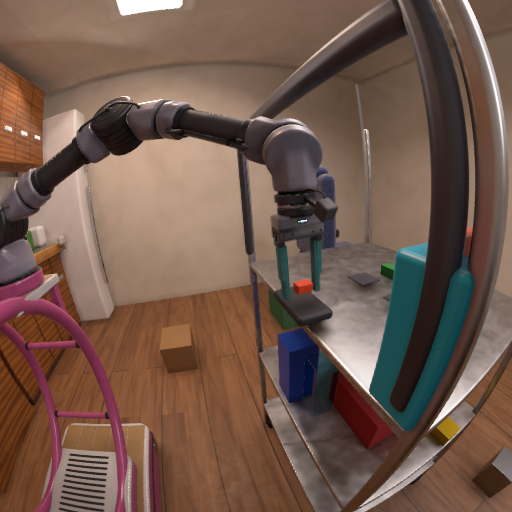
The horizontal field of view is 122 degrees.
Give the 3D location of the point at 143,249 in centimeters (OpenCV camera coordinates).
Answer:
(-123.0, -7.1, 242.5)

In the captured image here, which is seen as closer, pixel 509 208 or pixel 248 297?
pixel 509 208

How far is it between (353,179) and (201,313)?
2.508 meters

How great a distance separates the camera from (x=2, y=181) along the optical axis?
122.1cm

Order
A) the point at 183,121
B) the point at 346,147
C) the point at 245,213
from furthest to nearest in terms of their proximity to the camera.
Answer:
the point at 346,147, the point at 245,213, the point at 183,121

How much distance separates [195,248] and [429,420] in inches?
101.98

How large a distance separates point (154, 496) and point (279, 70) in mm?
3681

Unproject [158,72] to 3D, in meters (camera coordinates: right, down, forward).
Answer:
(-1.065, -2.004, 1.927)

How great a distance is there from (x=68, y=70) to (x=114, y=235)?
191.1 cm

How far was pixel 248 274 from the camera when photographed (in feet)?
9.332

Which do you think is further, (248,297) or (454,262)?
(248,297)

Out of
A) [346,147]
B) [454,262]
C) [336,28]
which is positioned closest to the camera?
[454,262]

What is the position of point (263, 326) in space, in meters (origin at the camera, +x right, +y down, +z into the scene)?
(0.065, 0.606, 2.002)

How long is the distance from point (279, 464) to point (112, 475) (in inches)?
28.75

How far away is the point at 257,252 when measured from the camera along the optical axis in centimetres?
280.2

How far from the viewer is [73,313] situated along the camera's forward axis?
6.273 ft

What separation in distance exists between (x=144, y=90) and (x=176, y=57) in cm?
49.5

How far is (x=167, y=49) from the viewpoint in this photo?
1606 mm

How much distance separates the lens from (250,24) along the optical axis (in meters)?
1.388

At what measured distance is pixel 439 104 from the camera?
101 mm

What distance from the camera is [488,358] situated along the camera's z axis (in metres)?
0.226

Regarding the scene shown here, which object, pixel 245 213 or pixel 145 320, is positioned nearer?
pixel 245 213

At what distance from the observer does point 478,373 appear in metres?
0.211
